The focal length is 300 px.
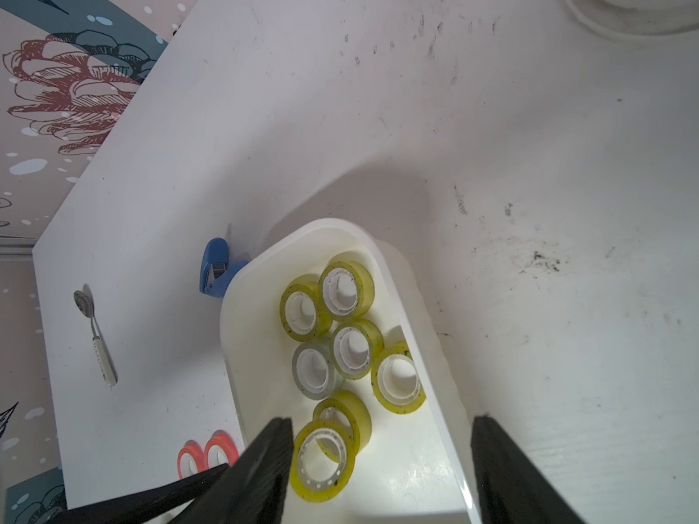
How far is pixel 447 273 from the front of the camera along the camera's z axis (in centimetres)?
21.6

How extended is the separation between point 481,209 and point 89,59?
595mm

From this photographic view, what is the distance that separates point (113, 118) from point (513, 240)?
659 millimetres

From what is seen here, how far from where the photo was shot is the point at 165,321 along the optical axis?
17.02 inches

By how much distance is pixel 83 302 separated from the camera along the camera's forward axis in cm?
56.4

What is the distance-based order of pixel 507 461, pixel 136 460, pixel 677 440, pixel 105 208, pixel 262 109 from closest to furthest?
pixel 507 461
pixel 677 440
pixel 262 109
pixel 136 460
pixel 105 208

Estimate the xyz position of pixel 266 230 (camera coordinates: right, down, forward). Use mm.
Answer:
(-84, -30, 323)

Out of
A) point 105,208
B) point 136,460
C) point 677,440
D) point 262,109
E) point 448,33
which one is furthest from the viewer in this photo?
point 105,208

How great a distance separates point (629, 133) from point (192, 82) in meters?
0.450

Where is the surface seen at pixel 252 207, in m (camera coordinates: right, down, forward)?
(-0.102, -0.055, 0.336)

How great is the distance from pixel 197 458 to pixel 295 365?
221 mm

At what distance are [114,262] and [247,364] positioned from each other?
387mm

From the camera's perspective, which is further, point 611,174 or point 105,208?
point 105,208

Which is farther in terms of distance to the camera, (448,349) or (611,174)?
(448,349)

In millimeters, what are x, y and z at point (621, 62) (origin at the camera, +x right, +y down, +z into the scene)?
(157, -108, 160)

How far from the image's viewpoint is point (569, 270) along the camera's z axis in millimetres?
174

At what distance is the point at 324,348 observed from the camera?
26.0 centimetres

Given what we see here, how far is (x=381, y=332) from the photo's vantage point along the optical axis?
0.245m

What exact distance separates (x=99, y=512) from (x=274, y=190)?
0.799 feet

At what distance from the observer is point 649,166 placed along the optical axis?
0.501 ft

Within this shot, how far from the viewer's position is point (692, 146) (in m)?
0.143

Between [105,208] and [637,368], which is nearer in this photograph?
[637,368]

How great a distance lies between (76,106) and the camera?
0.536 metres
